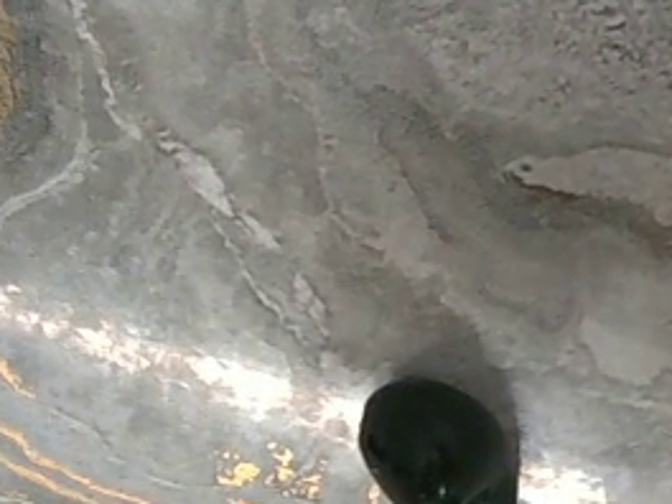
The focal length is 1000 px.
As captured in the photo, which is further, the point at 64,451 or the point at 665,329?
the point at 64,451

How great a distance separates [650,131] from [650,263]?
0.015m

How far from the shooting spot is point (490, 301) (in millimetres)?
111

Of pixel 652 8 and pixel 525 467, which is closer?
pixel 652 8

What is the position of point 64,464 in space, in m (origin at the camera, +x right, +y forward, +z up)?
(-0.033, 0.131, -0.026)

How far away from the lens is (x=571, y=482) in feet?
0.383

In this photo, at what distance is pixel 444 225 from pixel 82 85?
0.042 metres

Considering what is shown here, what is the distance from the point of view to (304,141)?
11.0 cm

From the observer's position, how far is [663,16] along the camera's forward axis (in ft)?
0.317

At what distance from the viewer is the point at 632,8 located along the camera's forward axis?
3.83 inches

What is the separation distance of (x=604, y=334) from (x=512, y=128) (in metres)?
0.026

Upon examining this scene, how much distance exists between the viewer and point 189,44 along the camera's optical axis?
10.9cm

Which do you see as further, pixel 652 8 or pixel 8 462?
pixel 8 462

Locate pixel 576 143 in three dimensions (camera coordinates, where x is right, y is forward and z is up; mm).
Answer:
(26, 103, 11)

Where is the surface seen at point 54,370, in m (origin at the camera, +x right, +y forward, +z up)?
(-0.033, 0.126, -0.014)

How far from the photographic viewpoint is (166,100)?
112 millimetres

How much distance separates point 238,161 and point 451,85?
2.5 cm

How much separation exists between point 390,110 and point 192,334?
36 millimetres

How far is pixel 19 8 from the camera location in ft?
0.367

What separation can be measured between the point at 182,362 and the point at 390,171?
35 mm

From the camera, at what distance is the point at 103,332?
0.123m
